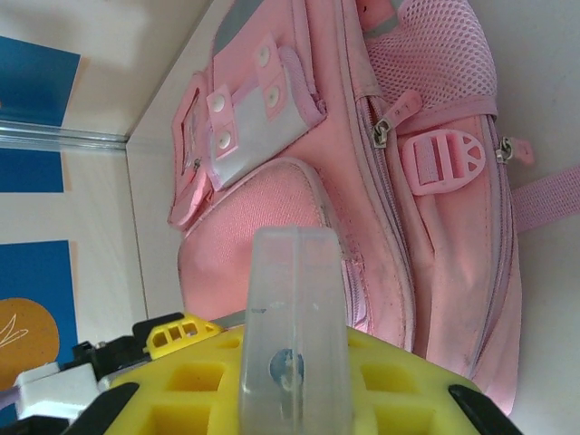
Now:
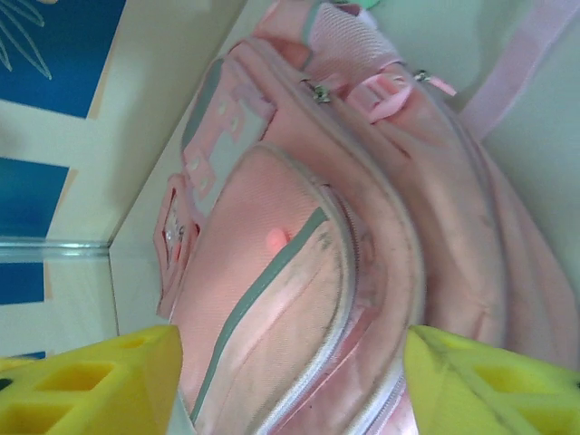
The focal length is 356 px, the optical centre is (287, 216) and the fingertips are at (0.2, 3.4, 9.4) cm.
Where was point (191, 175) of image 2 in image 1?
[213, 116]
